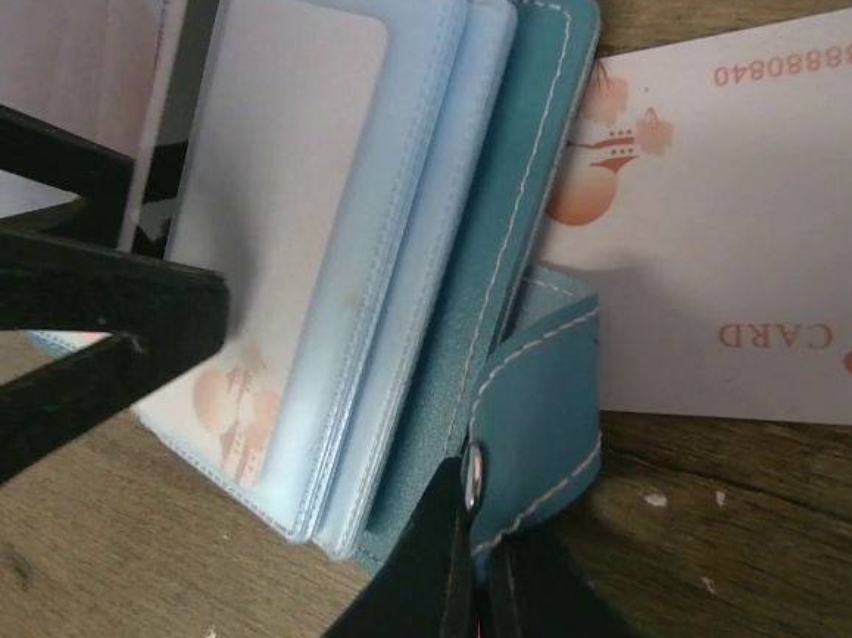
the white VIP card @ 746,200 side relative to gripper (left/right): right
axial distance tip to the white VIP card @ 746,200: 0.2 inches
EE vertical move in image to aim at the white VIP card @ 746,200: up
